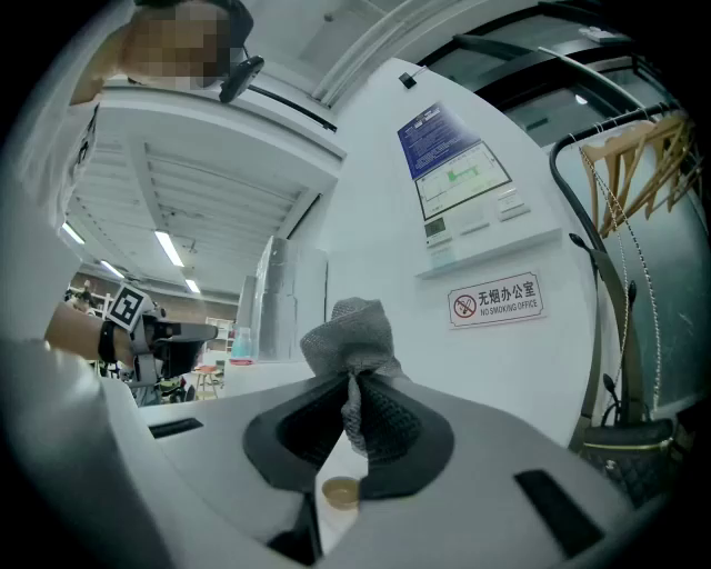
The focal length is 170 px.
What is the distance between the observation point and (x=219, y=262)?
2.99m

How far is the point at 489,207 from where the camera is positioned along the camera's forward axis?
1.176 feet

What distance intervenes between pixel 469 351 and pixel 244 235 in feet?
9.82

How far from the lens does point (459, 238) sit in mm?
421

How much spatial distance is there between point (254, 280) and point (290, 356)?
0.66 meters

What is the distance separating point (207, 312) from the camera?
435.3cm

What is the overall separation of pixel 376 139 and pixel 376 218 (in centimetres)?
76.2

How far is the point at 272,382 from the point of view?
611 millimetres

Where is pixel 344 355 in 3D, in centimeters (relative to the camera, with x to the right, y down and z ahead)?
(-0.6, 4.2, 9.7)

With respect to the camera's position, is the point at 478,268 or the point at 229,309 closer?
the point at 478,268

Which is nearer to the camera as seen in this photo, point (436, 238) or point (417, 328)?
point (436, 238)

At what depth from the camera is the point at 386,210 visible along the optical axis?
758 millimetres

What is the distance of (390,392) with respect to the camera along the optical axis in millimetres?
74

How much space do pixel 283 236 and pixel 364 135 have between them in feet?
5.30

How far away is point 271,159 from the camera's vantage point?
1046 millimetres

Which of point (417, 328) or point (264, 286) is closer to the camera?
point (417, 328)

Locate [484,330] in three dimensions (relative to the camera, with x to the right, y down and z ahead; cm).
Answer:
(33.6, 11.6, 36.2)
